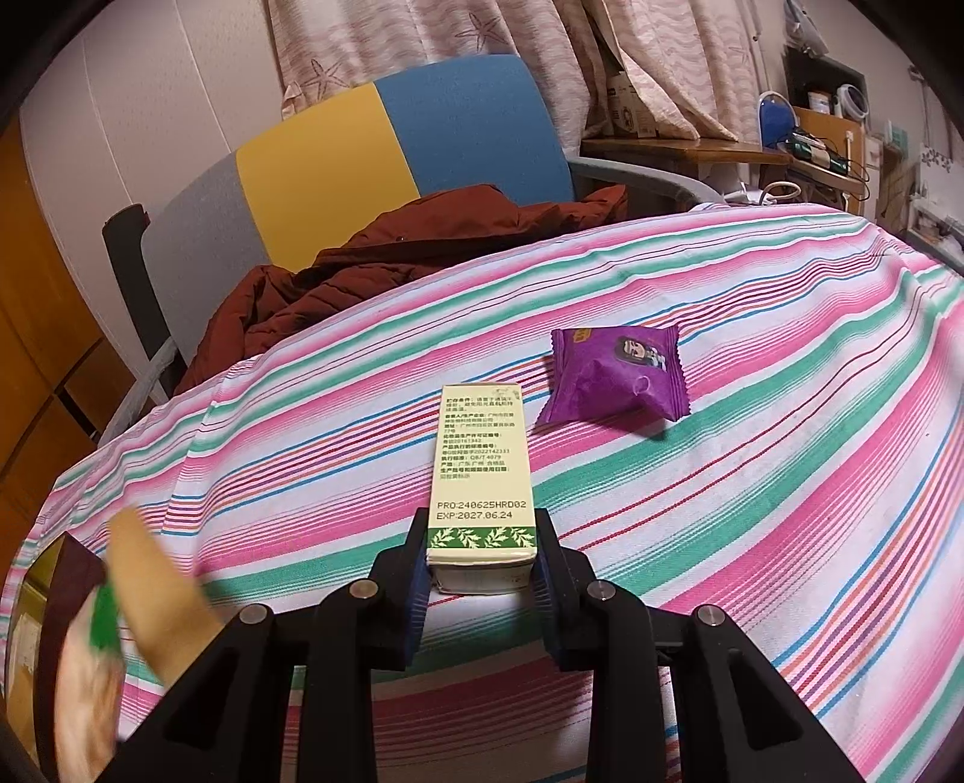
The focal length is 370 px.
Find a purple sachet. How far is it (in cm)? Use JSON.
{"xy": [615, 380], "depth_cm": 13.8}
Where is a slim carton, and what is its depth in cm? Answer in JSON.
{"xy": [478, 475], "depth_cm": 11.0}
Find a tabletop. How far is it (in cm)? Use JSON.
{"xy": [784, 482], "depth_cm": 10.7}
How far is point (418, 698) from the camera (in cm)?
9.1
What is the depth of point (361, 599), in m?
0.07
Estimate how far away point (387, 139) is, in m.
0.63
